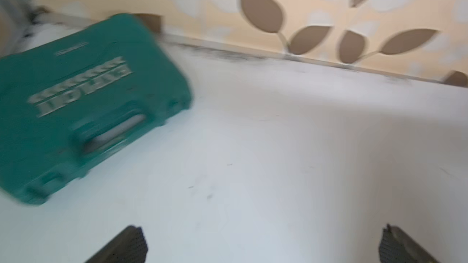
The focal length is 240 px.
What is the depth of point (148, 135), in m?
0.383
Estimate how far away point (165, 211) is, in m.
0.340
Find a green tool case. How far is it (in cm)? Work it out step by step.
Position in the image: (58, 103)
Edge pixels: (37, 47), (108, 156)
Span in the image = √((108 - 37)² + (156 - 47)²) = 130 px
Physical span ≈ 18.5 cm
Distance from the camera = focal length × physical span / span in the image = 240 × 18.5 / 130 = 34.2 cm
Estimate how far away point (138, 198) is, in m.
0.339
